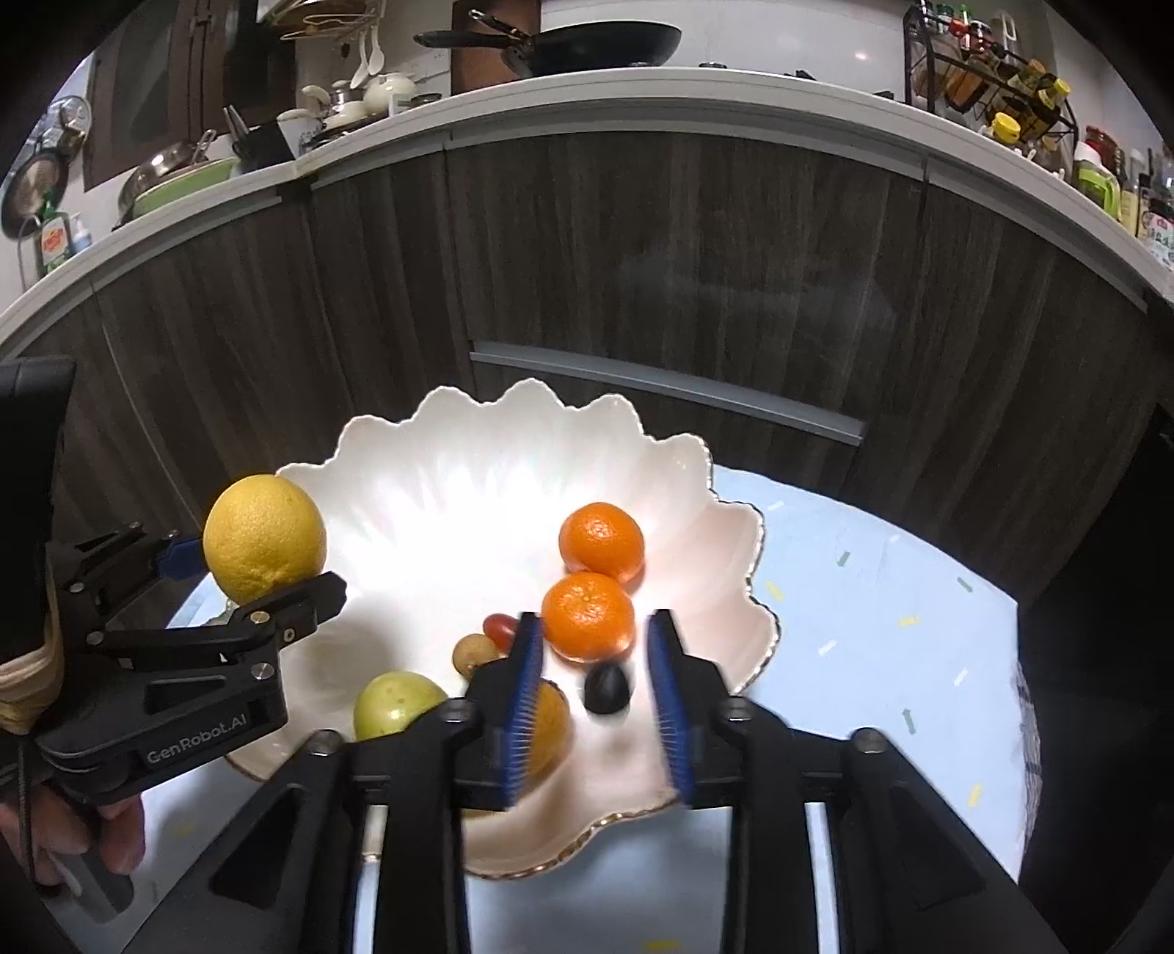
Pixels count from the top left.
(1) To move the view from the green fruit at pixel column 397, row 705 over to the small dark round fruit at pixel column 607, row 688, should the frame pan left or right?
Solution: right
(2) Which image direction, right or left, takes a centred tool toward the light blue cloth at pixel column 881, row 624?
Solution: right
